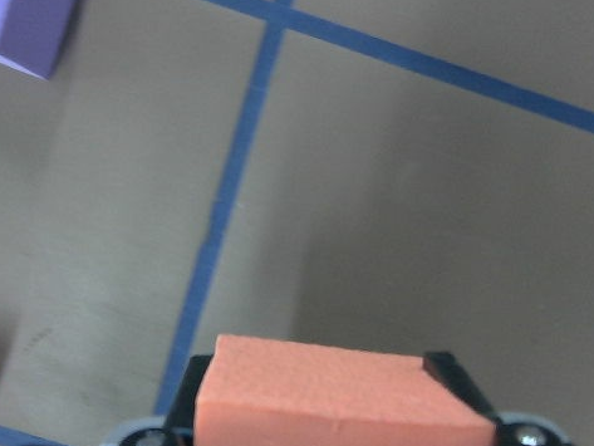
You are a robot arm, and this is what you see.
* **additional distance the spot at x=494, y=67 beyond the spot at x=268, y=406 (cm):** 17.9
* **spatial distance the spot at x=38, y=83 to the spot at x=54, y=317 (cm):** 11.6
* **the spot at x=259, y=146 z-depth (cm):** 29.2
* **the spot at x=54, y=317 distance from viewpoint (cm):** 28.9
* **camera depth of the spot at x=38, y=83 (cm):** 28.7
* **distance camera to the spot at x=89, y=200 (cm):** 28.9
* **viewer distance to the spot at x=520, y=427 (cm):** 11.1
